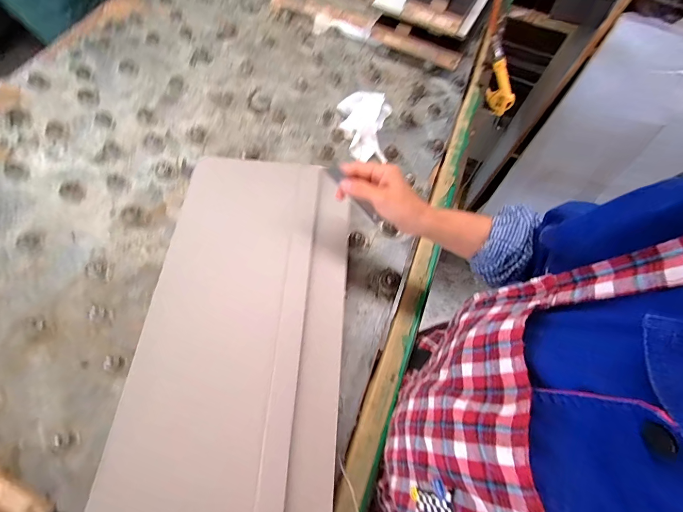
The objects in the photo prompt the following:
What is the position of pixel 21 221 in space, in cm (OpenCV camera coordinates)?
(-51.3, -5.5, 51.8)

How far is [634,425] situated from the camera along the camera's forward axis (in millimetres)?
158

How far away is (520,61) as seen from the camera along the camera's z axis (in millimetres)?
1408

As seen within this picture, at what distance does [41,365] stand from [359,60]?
2.601 feet

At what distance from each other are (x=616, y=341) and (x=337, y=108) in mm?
610

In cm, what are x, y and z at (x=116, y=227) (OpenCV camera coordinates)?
(-36.6, -4.6, 52.6)

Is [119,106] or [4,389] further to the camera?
[119,106]

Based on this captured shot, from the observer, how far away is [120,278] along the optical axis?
1.607 feet

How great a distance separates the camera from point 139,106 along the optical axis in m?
0.63

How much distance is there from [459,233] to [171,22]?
821 mm

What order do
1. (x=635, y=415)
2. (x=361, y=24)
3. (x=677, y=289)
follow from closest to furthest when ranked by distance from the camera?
(x=635, y=415) < (x=677, y=289) < (x=361, y=24)

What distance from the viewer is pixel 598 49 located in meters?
0.81

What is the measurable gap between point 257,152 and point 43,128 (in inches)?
15.64

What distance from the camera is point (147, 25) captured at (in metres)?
0.73

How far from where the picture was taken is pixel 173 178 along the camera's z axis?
56.8 cm

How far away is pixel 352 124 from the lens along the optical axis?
0.63m

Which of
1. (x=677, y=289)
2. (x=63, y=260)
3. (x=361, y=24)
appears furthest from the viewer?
(x=361, y=24)

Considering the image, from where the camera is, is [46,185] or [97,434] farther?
[46,185]

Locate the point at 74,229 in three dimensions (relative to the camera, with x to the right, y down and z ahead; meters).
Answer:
(-0.435, -0.042, 0.525)

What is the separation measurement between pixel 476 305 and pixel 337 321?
21.6 cm

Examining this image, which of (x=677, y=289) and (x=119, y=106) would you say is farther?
(x=119, y=106)

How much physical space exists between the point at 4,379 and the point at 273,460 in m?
0.37

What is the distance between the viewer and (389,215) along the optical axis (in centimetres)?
40.3
